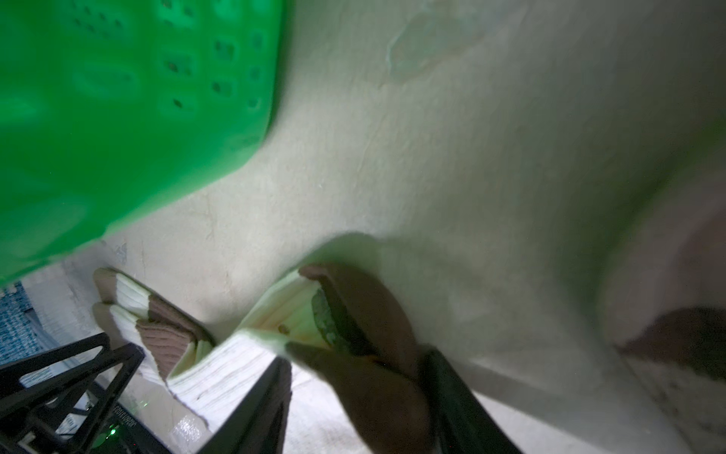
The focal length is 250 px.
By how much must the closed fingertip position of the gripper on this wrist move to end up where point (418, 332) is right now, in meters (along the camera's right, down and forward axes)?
(0.020, -0.017, -0.009)

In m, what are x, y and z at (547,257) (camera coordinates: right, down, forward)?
(0.047, 0.007, 0.063)

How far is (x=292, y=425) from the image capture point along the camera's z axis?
0.446 feet

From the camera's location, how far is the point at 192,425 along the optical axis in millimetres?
214

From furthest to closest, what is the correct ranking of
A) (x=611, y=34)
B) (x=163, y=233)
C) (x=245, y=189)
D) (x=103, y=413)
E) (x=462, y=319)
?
(x=103, y=413)
(x=163, y=233)
(x=245, y=189)
(x=462, y=319)
(x=611, y=34)

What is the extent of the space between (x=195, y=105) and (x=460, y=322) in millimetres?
91

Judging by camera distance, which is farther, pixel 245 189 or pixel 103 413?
pixel 103 413

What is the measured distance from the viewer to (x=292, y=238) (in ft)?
0.321

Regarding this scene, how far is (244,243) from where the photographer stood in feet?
0.363

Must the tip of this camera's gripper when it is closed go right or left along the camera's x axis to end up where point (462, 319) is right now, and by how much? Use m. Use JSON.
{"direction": "right", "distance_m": 0.031}

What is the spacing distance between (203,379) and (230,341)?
5.5 cm

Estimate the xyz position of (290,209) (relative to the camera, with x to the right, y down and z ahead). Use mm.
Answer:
(-25, -5, 94)

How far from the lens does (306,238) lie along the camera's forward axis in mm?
95

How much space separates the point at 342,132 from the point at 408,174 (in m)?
0.023

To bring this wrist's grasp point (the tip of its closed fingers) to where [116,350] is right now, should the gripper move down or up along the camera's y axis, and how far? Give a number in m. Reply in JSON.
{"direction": "down", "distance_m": 0.044}

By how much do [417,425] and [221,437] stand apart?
1.99 inches

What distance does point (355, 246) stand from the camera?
8.7cm

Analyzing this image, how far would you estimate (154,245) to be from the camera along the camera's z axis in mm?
146

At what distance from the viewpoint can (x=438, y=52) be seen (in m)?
0.061

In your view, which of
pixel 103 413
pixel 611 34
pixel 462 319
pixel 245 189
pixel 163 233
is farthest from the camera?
pixel 103 413

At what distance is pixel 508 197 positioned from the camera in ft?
0.209

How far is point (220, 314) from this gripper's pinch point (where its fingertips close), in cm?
8.7

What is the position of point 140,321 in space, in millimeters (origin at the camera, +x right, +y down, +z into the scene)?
(-160, 66, 187)

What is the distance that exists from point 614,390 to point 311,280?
0.090 meters

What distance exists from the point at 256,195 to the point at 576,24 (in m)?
0.099

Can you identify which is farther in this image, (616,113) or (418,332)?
(418,332)
